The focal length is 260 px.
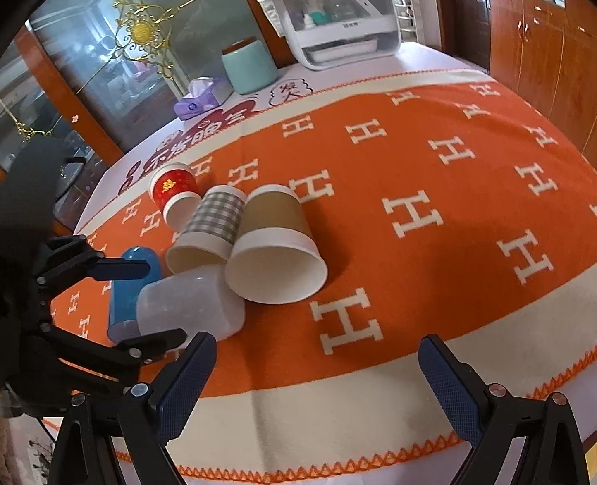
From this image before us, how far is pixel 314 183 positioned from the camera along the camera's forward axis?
0.286m

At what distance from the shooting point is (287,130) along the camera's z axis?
0.375 metres

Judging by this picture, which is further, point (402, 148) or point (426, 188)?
point (402, 148)

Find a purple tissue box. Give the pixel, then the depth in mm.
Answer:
(198, 99), 551 mm

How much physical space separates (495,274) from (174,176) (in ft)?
1.227

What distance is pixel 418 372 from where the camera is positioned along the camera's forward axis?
0.151m

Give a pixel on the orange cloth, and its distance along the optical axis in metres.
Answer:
(429, 199), 0.225 metres

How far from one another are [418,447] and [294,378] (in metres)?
0.111

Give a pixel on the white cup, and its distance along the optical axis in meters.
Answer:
(190,302), 0.185 meters

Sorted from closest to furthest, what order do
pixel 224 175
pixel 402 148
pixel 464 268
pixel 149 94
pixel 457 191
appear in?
pixel 464 268 → pixel 457 191 → pixel 402 148 → pixel 224 175 → pixel 149 94

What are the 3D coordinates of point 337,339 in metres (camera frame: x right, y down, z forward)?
(0.030, 0.075, 0.186)

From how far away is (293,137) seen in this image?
35.7 centimetres

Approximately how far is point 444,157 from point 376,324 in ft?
0.686

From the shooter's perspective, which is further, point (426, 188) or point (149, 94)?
point (149, 94)

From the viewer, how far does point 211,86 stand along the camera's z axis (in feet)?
1.782

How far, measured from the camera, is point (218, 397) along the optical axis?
18.7cm

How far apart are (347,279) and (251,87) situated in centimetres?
55.2

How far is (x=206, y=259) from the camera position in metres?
0.203

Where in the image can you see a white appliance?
[339, 25]

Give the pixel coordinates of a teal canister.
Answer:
(248, 66)

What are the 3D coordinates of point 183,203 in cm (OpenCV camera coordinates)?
(-14.0, -5.0, 28.6)

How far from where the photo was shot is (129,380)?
105 mm
